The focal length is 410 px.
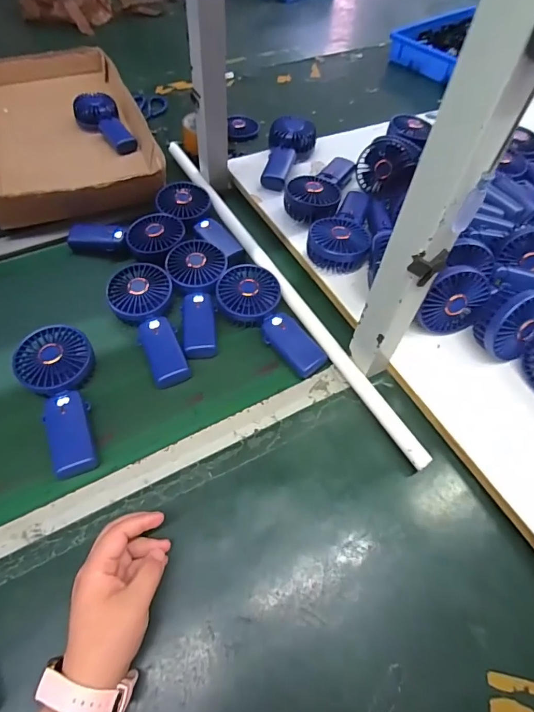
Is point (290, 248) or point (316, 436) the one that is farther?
point (290, 248)

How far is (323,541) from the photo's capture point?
420mm

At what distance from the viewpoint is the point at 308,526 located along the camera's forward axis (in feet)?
1.40

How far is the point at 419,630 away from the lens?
38.5 cm

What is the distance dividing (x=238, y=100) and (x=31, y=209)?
549 millimetres

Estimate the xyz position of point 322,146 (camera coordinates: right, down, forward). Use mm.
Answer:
(102, -386, 753)

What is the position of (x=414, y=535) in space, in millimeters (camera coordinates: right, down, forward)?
(145, 176, 422)

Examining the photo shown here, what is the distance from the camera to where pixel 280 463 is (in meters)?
0.46

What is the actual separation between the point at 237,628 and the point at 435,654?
17.4 cm

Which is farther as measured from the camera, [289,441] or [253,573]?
[289,441]

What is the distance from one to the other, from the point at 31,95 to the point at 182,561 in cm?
98.3

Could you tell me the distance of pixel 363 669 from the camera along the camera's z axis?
37.1 cm

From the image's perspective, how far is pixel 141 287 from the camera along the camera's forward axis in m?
0.54

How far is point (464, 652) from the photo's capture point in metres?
0.38

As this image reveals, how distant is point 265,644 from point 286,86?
1095 millimetres

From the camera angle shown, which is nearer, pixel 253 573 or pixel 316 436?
pixel 253 573

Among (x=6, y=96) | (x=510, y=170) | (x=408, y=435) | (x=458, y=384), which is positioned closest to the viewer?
(x=408, y=435)

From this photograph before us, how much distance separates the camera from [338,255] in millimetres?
563

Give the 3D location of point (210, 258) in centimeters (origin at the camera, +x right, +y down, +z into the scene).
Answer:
(-8.1, -14.0, 58.5)

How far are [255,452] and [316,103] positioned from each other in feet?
2.75

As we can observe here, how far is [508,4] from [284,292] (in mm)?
382

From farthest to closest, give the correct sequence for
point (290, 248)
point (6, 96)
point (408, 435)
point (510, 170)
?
point (6, 96) → point (510, 170) → point (290, 248) → point (408, 435)

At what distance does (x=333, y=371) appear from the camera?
53.6 cm
